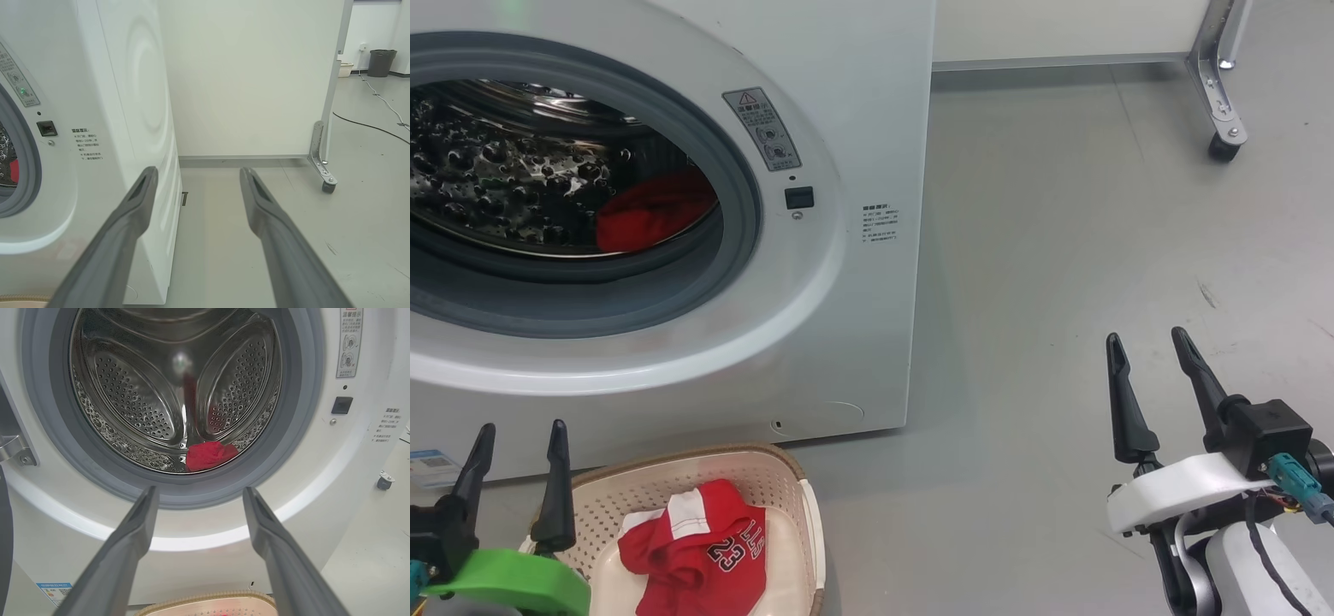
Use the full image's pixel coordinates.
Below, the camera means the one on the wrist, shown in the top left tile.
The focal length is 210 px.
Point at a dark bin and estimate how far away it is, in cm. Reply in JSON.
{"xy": [382, 62], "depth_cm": 230.6}
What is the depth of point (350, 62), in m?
2.564
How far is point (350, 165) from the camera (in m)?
0.924
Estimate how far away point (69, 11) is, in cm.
19.6
